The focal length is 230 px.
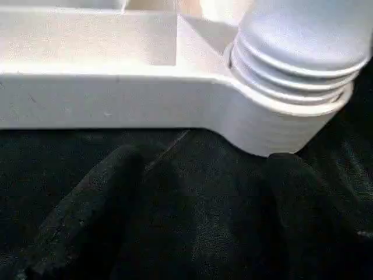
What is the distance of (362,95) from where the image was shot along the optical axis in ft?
0.526
